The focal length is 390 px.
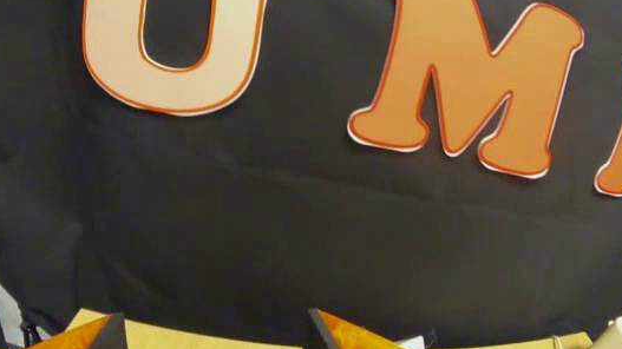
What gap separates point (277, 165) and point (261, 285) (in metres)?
0.233

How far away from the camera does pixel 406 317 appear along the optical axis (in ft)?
2.063

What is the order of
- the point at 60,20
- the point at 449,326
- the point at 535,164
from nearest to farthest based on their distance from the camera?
1. the point at 60,20
2. the point at 535,164
3. the point at 449,326

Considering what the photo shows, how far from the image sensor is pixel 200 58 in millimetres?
436

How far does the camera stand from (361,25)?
426 mm

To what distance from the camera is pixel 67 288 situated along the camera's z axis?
65.3 centimetres

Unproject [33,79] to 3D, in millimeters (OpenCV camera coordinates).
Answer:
(-418, -172, 450)

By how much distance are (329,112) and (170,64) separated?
0.703 ft

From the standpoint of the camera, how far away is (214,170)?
0.491 metres

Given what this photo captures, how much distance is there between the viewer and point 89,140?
487mm

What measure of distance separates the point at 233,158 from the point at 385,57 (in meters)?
0.246

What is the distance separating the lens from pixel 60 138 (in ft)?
1.656

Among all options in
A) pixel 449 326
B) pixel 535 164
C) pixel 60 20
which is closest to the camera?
pixel 60 20

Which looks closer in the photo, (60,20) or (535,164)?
(60,20)

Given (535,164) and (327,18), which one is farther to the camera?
(535,164)

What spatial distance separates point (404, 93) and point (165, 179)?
34.6 centimetres

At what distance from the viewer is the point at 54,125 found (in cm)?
49.3

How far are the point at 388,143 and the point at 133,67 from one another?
1.153ft

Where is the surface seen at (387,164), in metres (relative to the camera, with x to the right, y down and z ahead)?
(0.104, -0.015, 0.502)

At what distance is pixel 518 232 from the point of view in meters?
0.566

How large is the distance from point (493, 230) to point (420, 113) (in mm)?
258

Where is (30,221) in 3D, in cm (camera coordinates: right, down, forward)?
(-52.2, 10.6, 56.5)

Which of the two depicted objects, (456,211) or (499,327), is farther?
(499,327)
